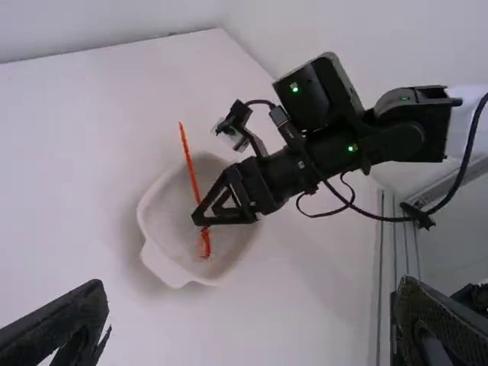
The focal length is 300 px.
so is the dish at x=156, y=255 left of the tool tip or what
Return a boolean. true
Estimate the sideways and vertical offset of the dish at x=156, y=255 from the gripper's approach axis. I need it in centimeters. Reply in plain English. Shift 9.8 centimeters left and 12.8 centimeters down.
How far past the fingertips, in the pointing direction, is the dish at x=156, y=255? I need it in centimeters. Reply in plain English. Approx. 17.5 centimeters.
